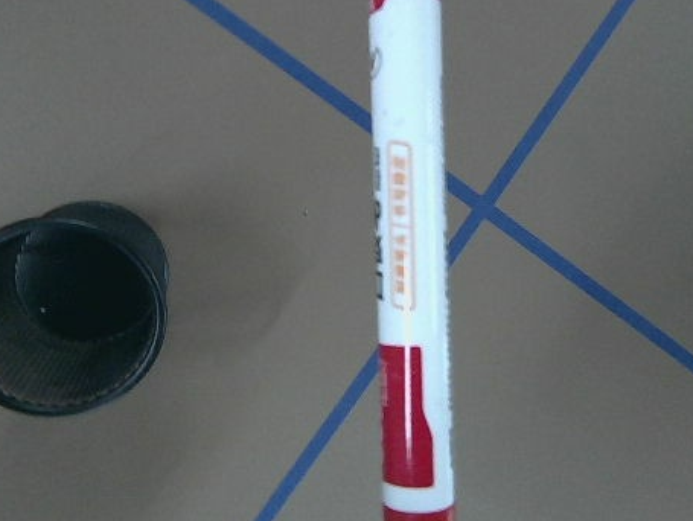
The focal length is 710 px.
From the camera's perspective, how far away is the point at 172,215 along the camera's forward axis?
41.4 centimetres

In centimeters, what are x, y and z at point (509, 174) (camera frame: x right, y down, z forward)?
(10.6, -5.6, 45.4)

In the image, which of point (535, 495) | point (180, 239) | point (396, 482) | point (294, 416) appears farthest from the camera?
point (535, 495)

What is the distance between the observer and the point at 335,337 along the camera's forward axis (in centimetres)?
44.4

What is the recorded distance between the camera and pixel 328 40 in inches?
16.33

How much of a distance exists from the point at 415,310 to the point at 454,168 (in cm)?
31.4

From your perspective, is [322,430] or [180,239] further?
[322,430]

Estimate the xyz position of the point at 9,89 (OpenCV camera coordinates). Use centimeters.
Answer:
(-18.4, -9.4, 38.9)

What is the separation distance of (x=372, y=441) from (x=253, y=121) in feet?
0.70

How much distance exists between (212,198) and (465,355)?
0.19 meters

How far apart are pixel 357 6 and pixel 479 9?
7.9 centimetres

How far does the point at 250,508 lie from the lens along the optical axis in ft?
1.50

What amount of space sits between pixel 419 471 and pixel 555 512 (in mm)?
404

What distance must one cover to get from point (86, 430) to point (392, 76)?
36.3 cm

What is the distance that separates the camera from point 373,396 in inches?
17.74

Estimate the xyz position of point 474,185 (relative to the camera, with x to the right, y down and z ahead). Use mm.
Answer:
(82, -48, 450)

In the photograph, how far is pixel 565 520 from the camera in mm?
504

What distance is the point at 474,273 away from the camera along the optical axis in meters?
0.46

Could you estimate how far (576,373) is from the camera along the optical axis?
48.6 cm

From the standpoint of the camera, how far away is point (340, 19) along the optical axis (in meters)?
0.42

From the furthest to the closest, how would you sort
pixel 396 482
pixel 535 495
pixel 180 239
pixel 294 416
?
1. pixel 535 495
2. pixel 294 416
3. pixel 180 239
4. pixel 396 482

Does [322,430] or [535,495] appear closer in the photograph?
[322,430]

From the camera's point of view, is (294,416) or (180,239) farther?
(294,416)
